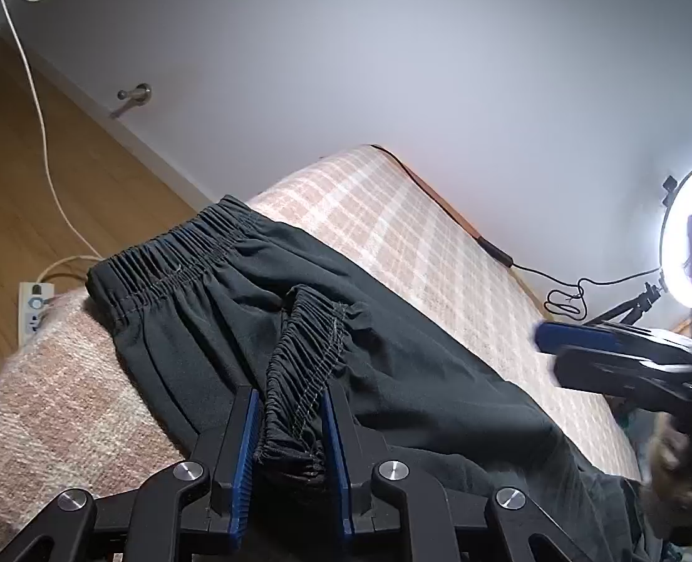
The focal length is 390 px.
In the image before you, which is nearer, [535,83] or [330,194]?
[330,194]

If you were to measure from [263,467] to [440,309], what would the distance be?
240 millimetres

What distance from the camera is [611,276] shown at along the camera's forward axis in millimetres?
596

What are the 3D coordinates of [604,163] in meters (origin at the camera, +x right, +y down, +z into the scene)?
(0.436, -0.196, 0.516)

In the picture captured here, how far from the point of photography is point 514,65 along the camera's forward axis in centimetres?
49.9

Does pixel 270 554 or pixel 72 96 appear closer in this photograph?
pixel 270 554

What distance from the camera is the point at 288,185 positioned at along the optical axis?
29.1 centimetres

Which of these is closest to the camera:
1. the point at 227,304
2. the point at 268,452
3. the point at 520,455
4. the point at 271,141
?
the point at 268,452

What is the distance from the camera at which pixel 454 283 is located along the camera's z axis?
381 millimetres

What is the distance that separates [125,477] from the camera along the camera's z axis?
95mm

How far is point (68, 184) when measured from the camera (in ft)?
1.869

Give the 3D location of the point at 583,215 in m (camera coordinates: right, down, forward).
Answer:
(0.412, -0.114, 0.568)

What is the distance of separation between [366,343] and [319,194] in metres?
0.170

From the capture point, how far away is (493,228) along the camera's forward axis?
62.9 centimetres

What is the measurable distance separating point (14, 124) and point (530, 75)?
0.989 meters

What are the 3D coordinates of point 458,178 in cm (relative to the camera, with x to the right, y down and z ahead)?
(18.9, -17.0, 61.0)

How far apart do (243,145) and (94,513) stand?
718 millimetres

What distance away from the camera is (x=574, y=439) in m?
0.358

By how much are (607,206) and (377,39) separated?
470 mm

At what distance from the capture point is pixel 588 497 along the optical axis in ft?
0.612

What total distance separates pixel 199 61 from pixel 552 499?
2.688 feet

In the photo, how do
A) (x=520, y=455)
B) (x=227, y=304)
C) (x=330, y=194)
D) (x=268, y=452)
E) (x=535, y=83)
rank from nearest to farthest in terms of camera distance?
1. (x=268, y=452)
2. (x=227, y=304)
3. (x=520, y=455)
4. (x=330, y=194)
5. (x=535, y=83)

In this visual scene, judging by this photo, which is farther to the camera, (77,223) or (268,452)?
(77,223)
